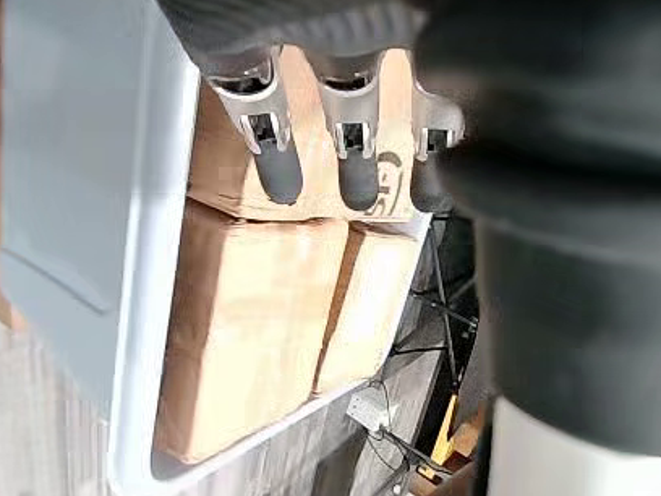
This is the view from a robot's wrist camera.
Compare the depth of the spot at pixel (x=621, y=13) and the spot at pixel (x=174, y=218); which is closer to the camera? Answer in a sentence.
In the depth comparison of the spot at pixel (x=621, y=13) and the spot at pixel (x=174, y=218), the closer one is the spot at pixel (x=621, y=13).
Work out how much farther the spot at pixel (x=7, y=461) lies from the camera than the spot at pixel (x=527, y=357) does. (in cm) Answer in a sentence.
Compared with the spot at pixel (x=527, y=357), the spot at pixel (x=7, y=461) is farther from the lens by 90.7 cm.
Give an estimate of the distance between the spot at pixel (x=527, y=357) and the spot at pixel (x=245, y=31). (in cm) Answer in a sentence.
The spot at pixel (x=245, y=31) lies at a distance from the spot at pixel (x=527, y=357) of about 7.5 cm.
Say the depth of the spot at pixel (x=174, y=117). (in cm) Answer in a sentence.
From the viewpoint of this photo, the spot at pixel (x=174, y=117) is 33.3 cm away.
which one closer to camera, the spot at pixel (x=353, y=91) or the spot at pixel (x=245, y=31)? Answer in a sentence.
Of the two, the spot at pixel (x=353, y=91) and the spot at pixel (x=245, y=31), the one nearest the camera is the spot at pixel (x=245, y=31).
